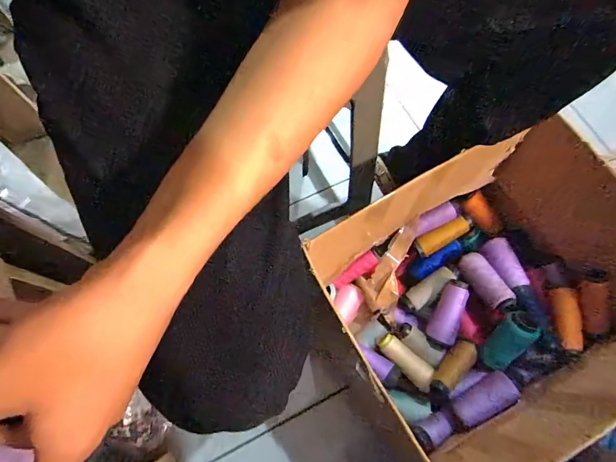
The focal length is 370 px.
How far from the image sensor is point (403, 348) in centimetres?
67.8

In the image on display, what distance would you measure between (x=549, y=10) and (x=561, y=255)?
41.1cm

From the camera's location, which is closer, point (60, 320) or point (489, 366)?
point (60, 320)

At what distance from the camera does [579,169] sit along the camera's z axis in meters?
0.743

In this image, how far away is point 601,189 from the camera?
2.247 ft

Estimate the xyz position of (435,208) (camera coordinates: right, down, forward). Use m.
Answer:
(0.236, -0.039, 0.685)

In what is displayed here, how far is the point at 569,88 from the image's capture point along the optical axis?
43.1cm

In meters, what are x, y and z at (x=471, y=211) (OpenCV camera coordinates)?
(0.330, -0.037, 0.745)

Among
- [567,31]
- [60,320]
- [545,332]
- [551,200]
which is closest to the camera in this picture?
[60,320]

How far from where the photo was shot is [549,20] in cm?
45.7

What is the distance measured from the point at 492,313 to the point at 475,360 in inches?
3.56

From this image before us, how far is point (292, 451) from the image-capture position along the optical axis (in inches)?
27.02

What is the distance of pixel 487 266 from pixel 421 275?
0.391 feet

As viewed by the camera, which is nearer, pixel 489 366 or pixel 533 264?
pixel 489 366

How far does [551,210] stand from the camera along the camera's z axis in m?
0.743

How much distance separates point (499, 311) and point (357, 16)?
0.609m

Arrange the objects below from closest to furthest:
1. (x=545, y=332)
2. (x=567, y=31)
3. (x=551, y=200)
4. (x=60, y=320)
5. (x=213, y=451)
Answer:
(x=60, y=320)
(x=567, y=31)
(x=545, y=332)
(x=213, y=451)
(x=551, y=200)

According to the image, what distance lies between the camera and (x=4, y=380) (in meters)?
0.143

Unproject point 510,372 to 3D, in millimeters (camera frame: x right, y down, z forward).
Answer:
(338, 238, 606)

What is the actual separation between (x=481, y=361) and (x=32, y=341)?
0.679 metres

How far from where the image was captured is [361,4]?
0.201 meters

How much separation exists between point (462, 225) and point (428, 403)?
0.342m
